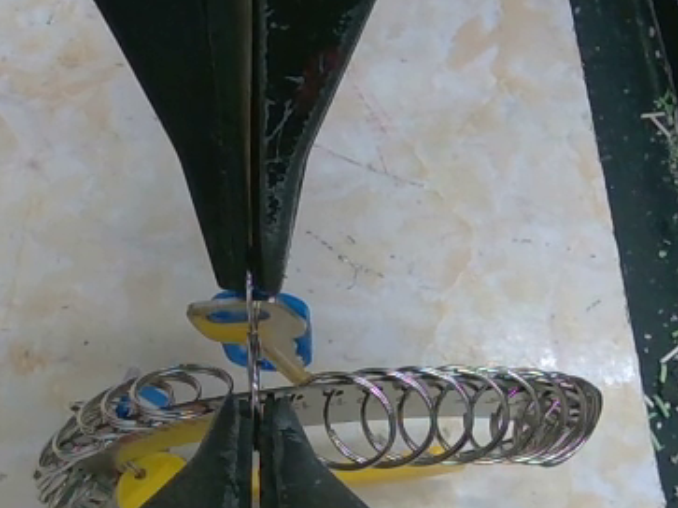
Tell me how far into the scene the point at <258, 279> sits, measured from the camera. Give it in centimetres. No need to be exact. 14 cm.
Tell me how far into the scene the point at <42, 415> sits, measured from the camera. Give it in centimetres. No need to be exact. 23 cm.
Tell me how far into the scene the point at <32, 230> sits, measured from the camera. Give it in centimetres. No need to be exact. 27 cm.
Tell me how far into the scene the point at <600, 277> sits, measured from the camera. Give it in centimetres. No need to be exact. 26 cm.
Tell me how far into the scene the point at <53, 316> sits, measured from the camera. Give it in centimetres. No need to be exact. 25 cm.
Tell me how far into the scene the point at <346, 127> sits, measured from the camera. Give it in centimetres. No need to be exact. 29 cm.
